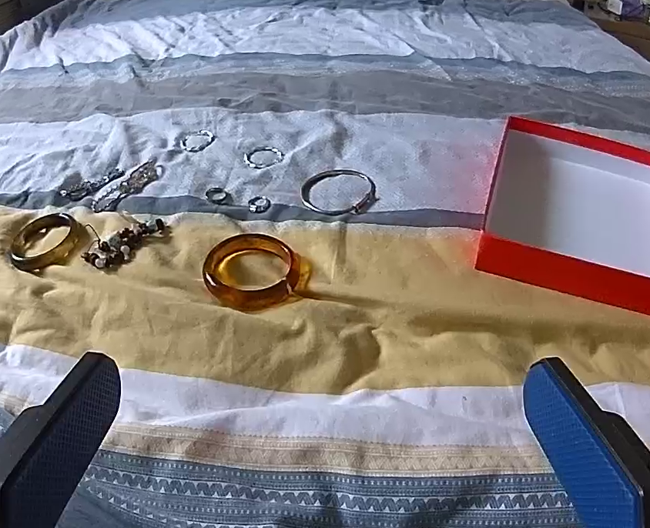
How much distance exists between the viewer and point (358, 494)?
0.23 meters

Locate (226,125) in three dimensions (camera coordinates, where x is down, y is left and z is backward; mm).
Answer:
(-166, 119, -546)

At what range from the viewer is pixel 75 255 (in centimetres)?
38.2

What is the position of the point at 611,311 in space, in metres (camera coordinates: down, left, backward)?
(0.042, -0.223, -0.323)

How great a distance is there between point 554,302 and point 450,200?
5.69 inches

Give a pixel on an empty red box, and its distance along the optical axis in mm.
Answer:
[598, 217], 406 mm

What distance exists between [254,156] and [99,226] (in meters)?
0.18

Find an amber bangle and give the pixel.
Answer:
[256,272]

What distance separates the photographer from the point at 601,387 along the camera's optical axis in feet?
0.89

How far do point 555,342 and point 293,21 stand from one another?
0.87 m

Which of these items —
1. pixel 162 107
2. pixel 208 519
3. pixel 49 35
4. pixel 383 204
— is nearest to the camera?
pixel 208 519

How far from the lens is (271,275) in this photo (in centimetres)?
37.2

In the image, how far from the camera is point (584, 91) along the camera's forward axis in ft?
2.07

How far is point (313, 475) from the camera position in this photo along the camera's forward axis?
0.24 m

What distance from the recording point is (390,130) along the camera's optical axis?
1.723ft

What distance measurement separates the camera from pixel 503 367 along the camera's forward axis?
29.7cm

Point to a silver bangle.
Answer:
[340,190]

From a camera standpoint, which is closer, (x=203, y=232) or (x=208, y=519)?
(x=208, y=519)

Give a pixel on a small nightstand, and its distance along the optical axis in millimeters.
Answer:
(632, 25), 1416 millimeters

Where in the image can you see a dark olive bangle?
(45, 242)

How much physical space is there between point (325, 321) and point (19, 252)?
11.85 inches
